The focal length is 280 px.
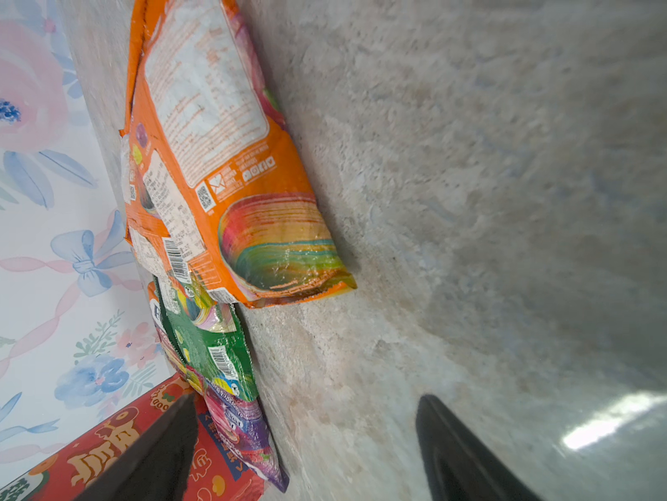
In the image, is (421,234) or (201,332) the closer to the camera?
(421,234)

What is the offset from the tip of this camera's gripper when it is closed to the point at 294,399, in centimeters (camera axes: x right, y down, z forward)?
(-2.3, 6.6, 13.9)

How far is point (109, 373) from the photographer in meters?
0.632

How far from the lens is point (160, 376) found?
30.13 inches

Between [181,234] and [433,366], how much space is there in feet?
0.535

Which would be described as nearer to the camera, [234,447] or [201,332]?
[201,332]

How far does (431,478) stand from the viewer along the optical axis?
0.088m

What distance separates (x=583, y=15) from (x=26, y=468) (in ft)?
3.449

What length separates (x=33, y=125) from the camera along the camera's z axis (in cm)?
35.7

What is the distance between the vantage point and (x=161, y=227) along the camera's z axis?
19.9cm

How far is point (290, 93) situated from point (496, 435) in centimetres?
15.7

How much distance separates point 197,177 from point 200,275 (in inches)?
2.94

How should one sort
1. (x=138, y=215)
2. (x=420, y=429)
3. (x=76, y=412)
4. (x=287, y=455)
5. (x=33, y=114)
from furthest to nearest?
1. (x=76, y=412)
2. (x=33, y=114)
3. (x=287, y=455)
4. (x=138, y=215)
5. (x=420, y=429)

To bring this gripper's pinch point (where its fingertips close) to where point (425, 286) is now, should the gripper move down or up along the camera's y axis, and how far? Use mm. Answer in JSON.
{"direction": "up", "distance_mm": 37}

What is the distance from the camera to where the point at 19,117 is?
343 mm

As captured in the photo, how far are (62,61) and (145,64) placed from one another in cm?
39.2

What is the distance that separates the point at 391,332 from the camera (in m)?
0.134

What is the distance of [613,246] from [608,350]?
28 millimetres

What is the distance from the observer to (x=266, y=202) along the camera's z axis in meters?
0.121

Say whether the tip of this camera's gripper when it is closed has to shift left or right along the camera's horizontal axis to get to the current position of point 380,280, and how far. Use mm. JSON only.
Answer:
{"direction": "right", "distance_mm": 30}

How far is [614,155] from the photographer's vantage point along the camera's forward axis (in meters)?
0.070

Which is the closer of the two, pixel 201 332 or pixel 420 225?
pixel 420 225

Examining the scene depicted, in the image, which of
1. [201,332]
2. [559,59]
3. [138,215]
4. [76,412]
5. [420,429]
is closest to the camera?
[559,59]

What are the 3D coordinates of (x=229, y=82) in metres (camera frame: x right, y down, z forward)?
(-0.043, -0.064, 0.110)

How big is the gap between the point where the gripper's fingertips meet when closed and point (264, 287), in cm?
6.6

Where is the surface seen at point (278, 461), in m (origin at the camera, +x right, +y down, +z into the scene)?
(-0.062, 0.218, 0.305)

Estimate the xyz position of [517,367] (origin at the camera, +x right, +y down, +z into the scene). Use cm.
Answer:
(6.2, 3.7, 10.2)
